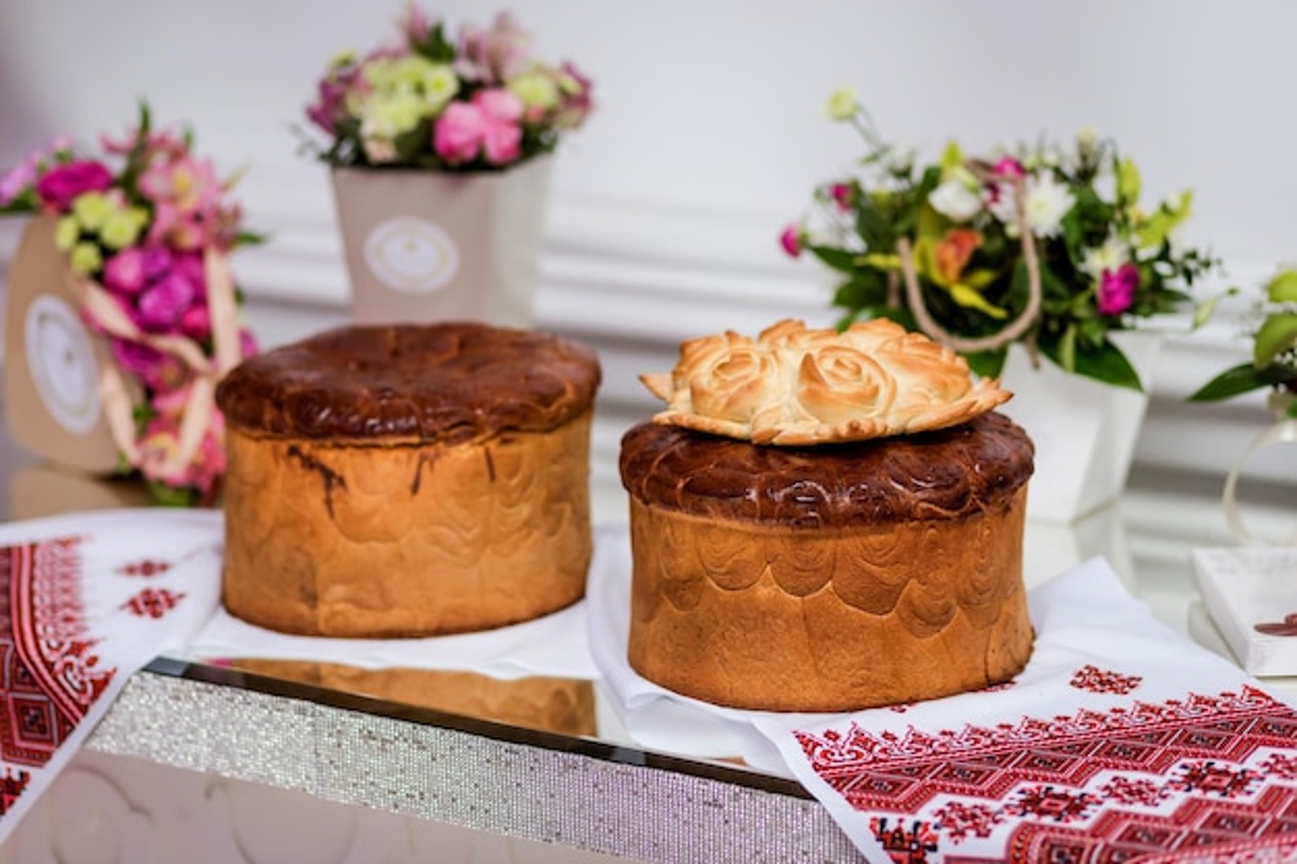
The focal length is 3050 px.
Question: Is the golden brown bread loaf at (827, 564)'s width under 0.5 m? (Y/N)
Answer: Y

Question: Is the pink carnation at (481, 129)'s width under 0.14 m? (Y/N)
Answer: Y

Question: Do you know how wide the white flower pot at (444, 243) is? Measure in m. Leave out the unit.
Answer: 0.15

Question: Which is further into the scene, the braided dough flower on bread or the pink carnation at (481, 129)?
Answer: pink carnation

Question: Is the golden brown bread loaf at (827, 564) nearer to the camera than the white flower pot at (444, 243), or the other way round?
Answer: golden brown bread loaf

